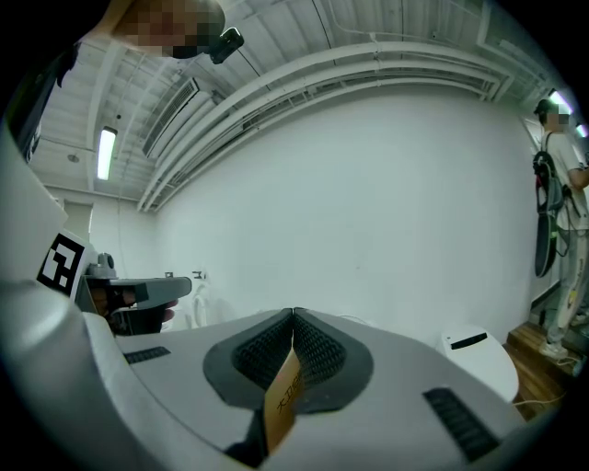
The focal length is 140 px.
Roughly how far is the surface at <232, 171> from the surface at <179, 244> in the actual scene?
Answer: 4.8 feet
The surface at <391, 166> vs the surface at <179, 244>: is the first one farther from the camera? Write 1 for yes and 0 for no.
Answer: 0
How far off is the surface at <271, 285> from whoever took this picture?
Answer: 3.7 feet
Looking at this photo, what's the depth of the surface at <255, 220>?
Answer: 4.1 feet
